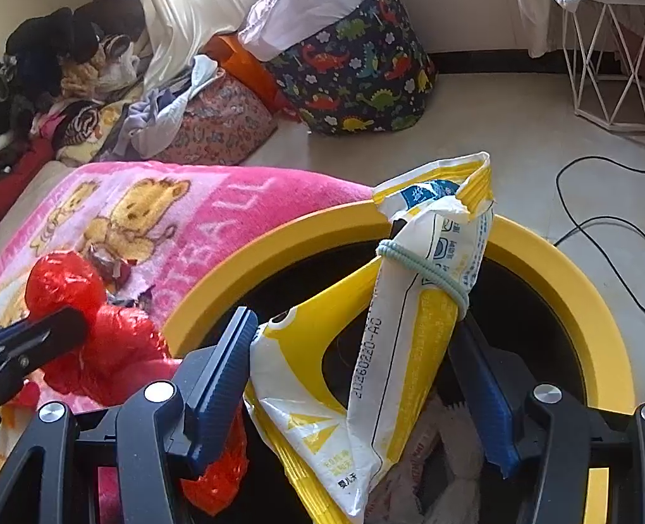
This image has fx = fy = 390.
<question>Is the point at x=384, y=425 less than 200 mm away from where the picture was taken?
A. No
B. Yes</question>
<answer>B</answer>
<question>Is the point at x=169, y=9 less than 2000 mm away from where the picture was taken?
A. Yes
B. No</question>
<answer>A</answer>
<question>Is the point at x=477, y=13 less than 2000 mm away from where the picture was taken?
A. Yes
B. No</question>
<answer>A</answer>
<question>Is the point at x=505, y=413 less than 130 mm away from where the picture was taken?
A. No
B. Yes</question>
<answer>B</answer>
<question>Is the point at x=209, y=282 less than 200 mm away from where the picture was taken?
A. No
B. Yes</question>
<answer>A</answer>
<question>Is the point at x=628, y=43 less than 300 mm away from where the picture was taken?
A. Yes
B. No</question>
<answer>B</answer>
